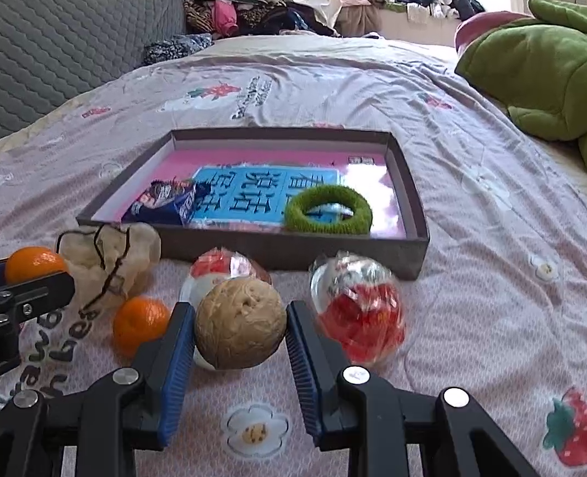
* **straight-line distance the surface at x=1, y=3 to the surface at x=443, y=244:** 112.0cm
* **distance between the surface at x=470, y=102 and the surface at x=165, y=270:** 62.6cm
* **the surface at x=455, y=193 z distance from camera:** 34.5cm
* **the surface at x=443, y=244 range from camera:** 27.7cm
